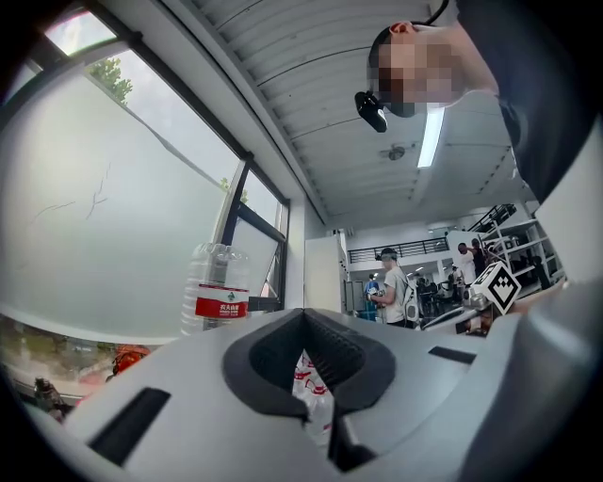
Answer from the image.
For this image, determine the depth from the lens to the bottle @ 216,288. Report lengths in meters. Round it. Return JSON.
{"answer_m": 0.40}

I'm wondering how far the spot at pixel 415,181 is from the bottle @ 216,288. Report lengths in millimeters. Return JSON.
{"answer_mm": 2900}

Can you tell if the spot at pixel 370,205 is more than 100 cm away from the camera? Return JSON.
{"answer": true}

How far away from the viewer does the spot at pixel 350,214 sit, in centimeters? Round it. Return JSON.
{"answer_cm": 296}

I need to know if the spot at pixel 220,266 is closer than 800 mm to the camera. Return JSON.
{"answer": true}

